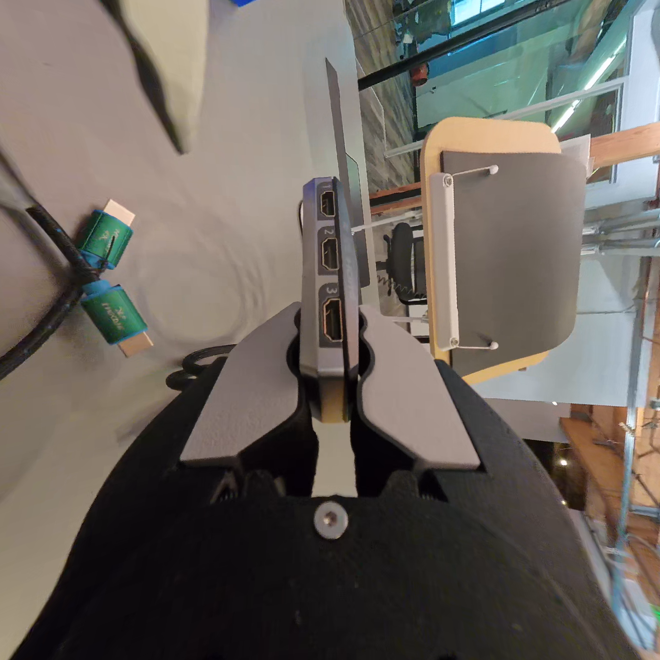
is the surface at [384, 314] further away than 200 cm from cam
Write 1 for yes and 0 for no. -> 1
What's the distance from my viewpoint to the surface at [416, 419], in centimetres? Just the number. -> 7.2
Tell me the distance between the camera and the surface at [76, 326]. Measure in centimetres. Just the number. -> 14.9
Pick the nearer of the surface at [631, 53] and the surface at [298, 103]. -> surface at [298, 103]
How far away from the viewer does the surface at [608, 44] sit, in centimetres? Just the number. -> 312.2
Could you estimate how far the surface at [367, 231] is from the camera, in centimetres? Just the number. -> 62.9
